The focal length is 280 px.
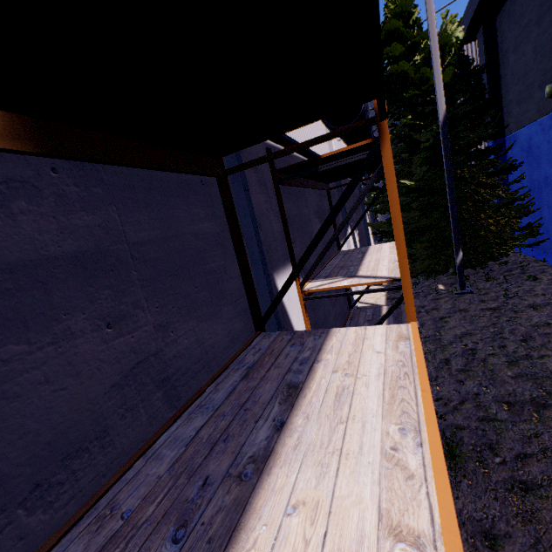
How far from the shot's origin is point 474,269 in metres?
10.8

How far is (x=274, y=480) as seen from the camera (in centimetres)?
146

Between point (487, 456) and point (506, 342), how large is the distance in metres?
3.33

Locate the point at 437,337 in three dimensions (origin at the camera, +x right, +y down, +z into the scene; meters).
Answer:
(3.96, 1.49, 6.85)

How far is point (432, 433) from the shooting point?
4.91 feet

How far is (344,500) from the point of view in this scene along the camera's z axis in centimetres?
128

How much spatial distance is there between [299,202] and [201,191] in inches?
139

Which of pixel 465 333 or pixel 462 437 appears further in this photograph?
pixel 465 333

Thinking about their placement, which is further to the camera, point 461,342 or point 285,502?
point 461,342

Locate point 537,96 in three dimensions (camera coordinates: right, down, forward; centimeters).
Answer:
(940, -647, 999)

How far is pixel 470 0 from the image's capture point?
37.9ft

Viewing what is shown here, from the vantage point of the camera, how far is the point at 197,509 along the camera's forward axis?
4.61 ft

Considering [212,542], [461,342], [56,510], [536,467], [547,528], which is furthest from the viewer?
[461,342]

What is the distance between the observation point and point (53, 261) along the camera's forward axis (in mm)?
1669

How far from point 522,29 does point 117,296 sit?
52.9ft

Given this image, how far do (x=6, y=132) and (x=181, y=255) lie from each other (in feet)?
4.66

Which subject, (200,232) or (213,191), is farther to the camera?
(213,191)

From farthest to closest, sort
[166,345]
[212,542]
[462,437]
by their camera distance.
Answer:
[462,437] > [166,345] > [212,542]

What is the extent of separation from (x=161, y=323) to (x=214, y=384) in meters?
0.76

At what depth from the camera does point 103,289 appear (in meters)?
1.92

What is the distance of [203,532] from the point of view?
1.29 m

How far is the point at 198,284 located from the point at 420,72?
11817 millimetres

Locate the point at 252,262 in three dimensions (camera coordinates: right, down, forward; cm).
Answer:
(-32, -20, 383)
